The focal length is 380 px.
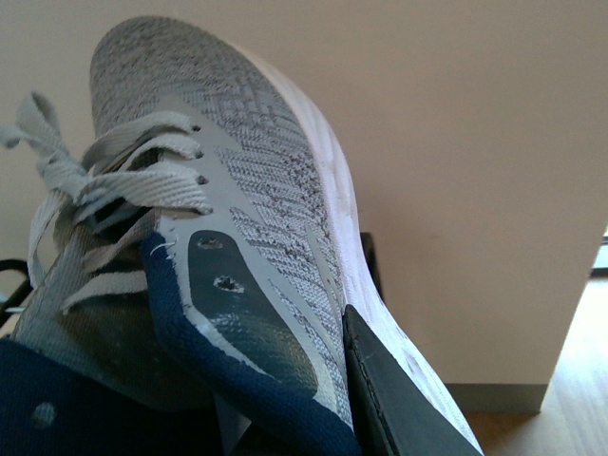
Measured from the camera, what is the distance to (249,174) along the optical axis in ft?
0.327

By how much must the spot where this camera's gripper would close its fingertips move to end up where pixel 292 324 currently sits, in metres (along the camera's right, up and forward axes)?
(-0.010, 0.006, -0.032)

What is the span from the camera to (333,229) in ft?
0.367

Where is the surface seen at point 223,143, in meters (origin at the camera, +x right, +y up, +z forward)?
(-0.023, 0.025, 0.106)

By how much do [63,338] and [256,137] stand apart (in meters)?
0.073

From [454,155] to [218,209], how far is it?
32.4 cm

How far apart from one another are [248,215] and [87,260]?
4.5 centimetres

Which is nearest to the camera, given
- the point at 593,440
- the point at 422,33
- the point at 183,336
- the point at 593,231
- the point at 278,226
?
the point at 183,336

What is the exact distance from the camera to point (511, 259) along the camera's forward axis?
0.437m

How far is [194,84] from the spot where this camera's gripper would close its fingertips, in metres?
0.089

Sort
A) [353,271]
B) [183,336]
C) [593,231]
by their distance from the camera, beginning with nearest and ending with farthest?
[183,336] < [353,271] < [593,231]

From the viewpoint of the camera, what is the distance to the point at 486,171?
0.362 meters

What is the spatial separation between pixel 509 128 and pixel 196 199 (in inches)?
13.17

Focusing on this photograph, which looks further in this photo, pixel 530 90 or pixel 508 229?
pixel 508 229

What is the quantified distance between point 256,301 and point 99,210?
5.8 centimetres

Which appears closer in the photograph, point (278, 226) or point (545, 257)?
point (278, 226)

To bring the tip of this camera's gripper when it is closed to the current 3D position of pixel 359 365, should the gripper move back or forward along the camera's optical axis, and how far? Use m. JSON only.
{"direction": "back", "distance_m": 0.026}

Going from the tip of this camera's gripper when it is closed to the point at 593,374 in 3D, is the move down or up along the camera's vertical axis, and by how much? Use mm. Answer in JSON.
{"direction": "down", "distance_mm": 268}

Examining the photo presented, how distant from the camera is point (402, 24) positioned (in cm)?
28.7

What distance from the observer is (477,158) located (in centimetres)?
35.4

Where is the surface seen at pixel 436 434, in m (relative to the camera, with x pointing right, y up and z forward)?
(0.021, -0.032, 0.060)

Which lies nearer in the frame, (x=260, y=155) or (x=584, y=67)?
(x=260, y=155)

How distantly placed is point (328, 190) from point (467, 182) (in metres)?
0.298

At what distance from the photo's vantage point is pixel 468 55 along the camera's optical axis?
0.296 meters

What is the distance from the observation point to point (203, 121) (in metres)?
0.113

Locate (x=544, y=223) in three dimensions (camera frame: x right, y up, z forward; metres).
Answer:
(0.255, 0.009, 0.397)

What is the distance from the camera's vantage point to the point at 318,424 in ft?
0.196
